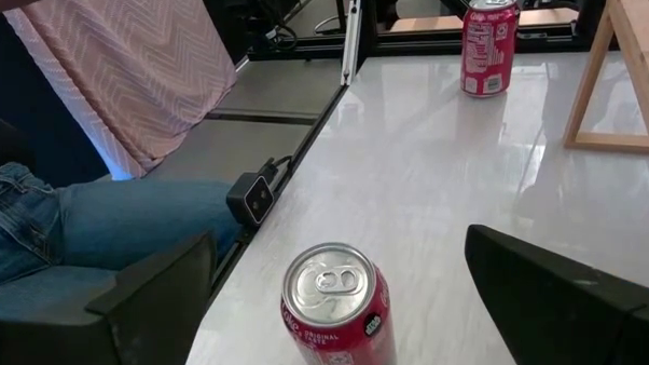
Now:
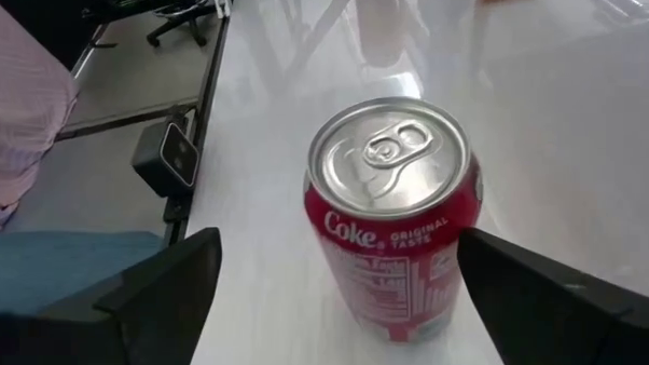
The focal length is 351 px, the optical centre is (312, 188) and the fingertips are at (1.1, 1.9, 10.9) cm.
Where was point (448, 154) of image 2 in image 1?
[360, 299]
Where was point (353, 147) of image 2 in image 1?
[315, 271]
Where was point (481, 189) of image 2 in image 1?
[375, 328]
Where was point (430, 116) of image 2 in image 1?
[367, 270]
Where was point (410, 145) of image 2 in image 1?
[343, 284]
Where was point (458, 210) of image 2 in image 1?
[345, 334]
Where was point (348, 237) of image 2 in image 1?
[289, 321]
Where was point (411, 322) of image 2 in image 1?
out of view
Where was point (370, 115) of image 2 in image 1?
[336, 254]
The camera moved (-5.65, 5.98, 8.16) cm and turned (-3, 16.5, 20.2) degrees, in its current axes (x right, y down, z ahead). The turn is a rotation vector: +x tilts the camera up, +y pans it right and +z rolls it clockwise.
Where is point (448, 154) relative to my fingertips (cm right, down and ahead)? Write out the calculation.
In image 1: (360, 299)
Lens distortion: small
Corrected for the turn = (360, 299) rotated by (3, -16.5, -20.2) degrees = (292, 273)
Parallax in x = 292 - 448 = -156 px
Pixels from centre = 292 - 312 = -20 px
Depth = (focal length * move right - pixels from centre * move ahead) / parallax = (351 * (-5.65) - (-20) * 8.16) / (-156) = (-1983.15 - (-163.2)) / (-156) = -1819.95 / (-156) = 11.7 cm
Right of the camera = (x - centre x) * depth / focal length = (448 - 312) * 11.7 / 351 = 4.5 cm
Down from the camera = (y - centre y) * depth / focal length = (154 - 188) * 11.7 / 351 = -1.1 cm
From the fingertips = (right, down, depth) - fingertips = (4.5, -1.1, 11.7) - (1.1, 1.9, 10.9) = (3.4, -3.0, 0.8) cm
If I closed now, would that point be between the fingertips? no
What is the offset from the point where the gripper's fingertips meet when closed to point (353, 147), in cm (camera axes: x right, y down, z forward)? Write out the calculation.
In image 1: (315, 271)
Lens distortion: small
Corrected for the turn = (315, 271) rotated by (3, -16.5, -20.2) degrees = (240, 266)
Parallax in y = 266 - 147 = 119 px
Pixels from centre = 266 - 188 = 78 px
Depth = (focal length * move down - pixels from centre * move ahead) / parallax = (351 * 5.98 - 78 * 8.16) / 119 = (2098.98 - 636.48) / 119 = 1462.5 / 119 = 12.3 cm
Right of the camera = (x - centre x) * depth / focal length = (353 - 312) * 12.3 / 351 = 1.4 cm
Down from the camera = (y - centre y) * depth / focal length = (147 - 188) * 12.3 / 351 = -1.4 cm
From the fingertips = (right, down, depth) - fingertips = (1.4, -1.4, 12.3) - (1.1, 1.9, 10.9) = (0.3, -3.3, 1.4) cm
If I closed now, would that point be between the fingertips? no
